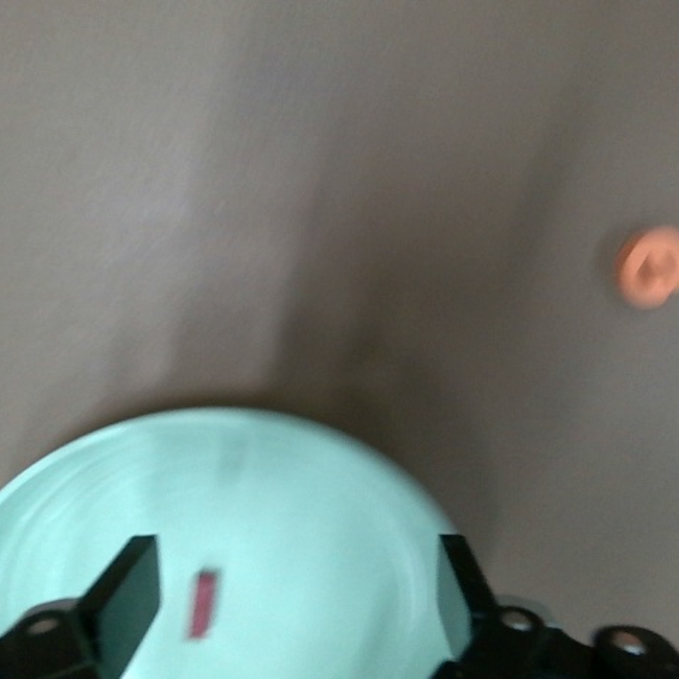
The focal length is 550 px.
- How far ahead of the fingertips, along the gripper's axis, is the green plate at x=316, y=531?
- 0.046m.
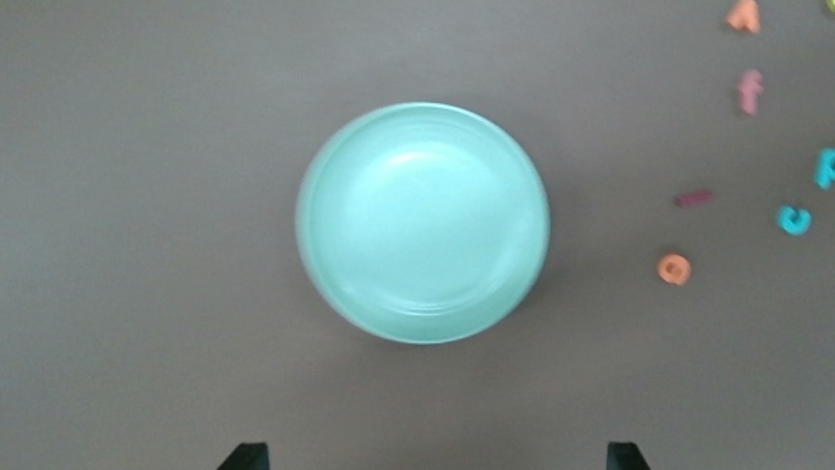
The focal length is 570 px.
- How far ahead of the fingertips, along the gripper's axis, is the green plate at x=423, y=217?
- 0.318m.
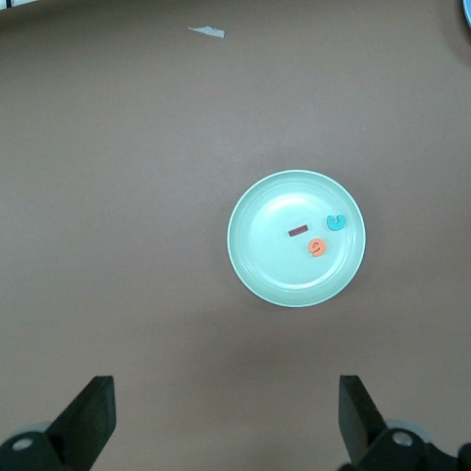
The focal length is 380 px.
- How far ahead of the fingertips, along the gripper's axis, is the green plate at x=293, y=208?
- 0.403m.
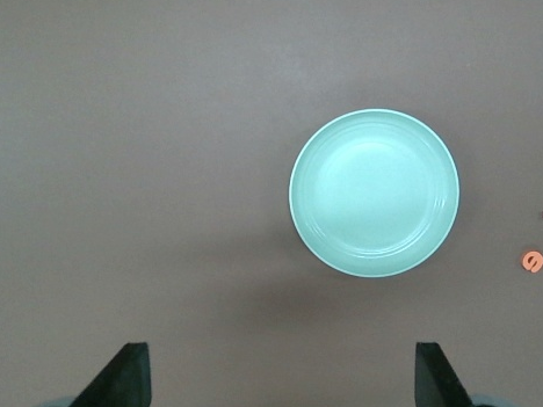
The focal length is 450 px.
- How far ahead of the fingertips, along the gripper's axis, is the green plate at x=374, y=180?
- 0.378m.
